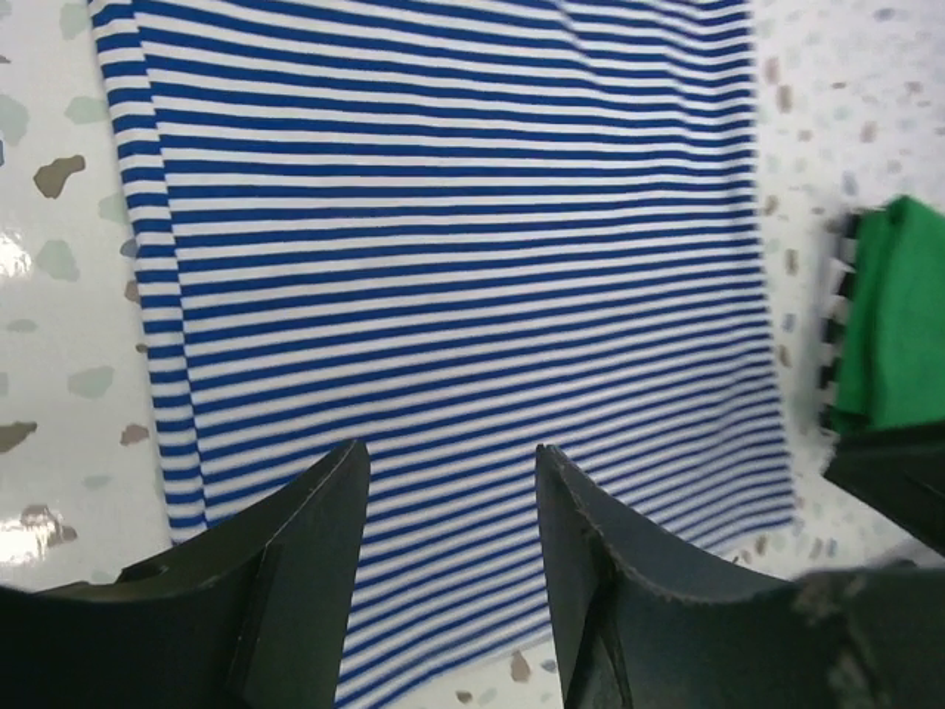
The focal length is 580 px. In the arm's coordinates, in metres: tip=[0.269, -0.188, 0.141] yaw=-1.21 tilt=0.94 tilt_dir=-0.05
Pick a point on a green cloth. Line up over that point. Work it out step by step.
Green cloth: at (891, 380)
Spot straight below the gripper: (325, 410)
Error right in the image ≈ 0.384 m
Error up in the image ≈ 0.009 m
Image right, in the arm's axes = (cos(yaw), sin(yaw)) = (cos(-1.21), sin(-1.21)) = (0.353, -0.936)
Image up, in the arm's axes = (-sin(yaw), cos(yaw)) = (0.936, 0.353)
Move = error right × image right + error up × image up = 0.384 × (0.353, -0.936) + 0.009 × (0.936, 0.353) = (0.144, -0.356) m
Goal = tip + move = (0.269, -0.188) + (0.144, -0.356) = (0.413, -0.544) m
Length of the move = √(0.144² + (-0.356)²) = 0.384 m
Lined up before the move (within 0.02 m)? 0.384 ≥ 0.02, so no
